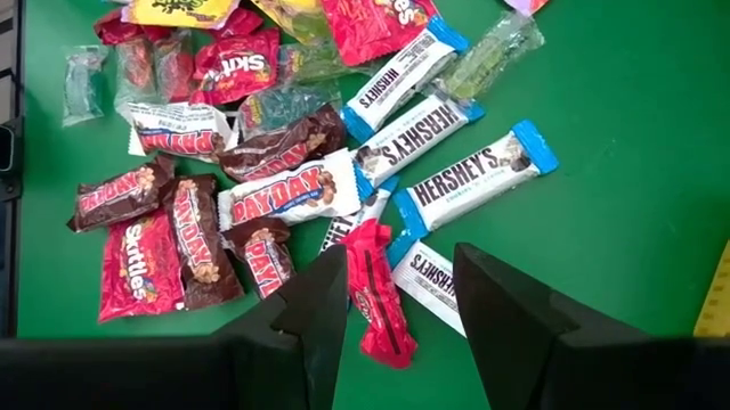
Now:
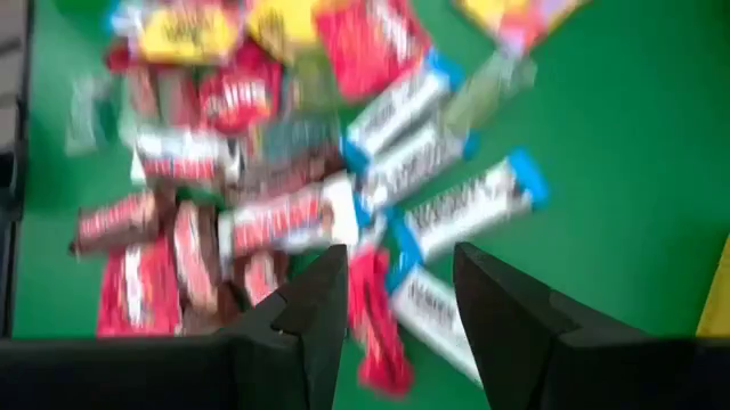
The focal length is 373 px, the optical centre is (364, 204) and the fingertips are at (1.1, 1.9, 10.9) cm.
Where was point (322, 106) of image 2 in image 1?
[322, 75]
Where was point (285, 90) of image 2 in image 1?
[284, 60]
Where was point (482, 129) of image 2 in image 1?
[486, 97]
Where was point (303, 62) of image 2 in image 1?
[303, 30]
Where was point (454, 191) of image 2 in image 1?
[457, 163]
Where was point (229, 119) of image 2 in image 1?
[227, 91]
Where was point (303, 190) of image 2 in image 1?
[303, 163]
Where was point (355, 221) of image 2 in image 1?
[356, 193]
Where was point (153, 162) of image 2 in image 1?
[151, 136]
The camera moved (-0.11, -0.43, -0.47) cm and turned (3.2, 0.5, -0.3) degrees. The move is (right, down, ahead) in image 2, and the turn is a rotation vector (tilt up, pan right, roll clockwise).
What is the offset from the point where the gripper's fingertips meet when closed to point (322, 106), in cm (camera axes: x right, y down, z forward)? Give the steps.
Match in image 1: (322, 75)
Lens distortion: small
Without the rotation = (322, 75) rotated by (-3.2, -0.5, 0.3) degrees = (320, 98)
Shift in y = 98 - 106 = -8 px, too small to triangulate
Depth ~ 26.9 cm
Right of the camera = (x - centre x) * depth / focal length = (322 - 364) * 26.9 / 373 = -3.0 cm
Down from the camera = (y - centre y) * depth / focal length = (106 - 204) * 26.9 / 373 = -7.1 cm
From the fingertips = (right, down, depth) - fingertips = (-3.0, -7.1, 26.9) - (1.1, 1.9, 10.9) = (-4.1, -9.0, 16.0) cm
Between the fingers? no
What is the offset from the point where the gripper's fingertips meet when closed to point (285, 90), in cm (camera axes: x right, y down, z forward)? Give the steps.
Match in image 1: (284, 60)
Lens distortion: small
Without the rotation = (284, 60) rotated by (-3.2, -0.5, 0.3) degrees = (283, 83)
Shift in y = 83 - 90 = -7 px, too small to triangulate
Depth ~ 27.4 cm
Right of the camera = (x - centre x) * depth / focal length = (285 - 364) * 27.4 / 373 = -5.8 cm
Down from the camera = (y - centre y) * depth / focal length = (90 - 204) * 27.4 / 373 = -8.4 cm
From the fingertips = (right, down, depth) - fingertips = (-5.8, -8.4, 27.4) - (1.1, 1.9, 10.9) = (-6.9, -10.3, 16.5) cm
Between the fingers? no
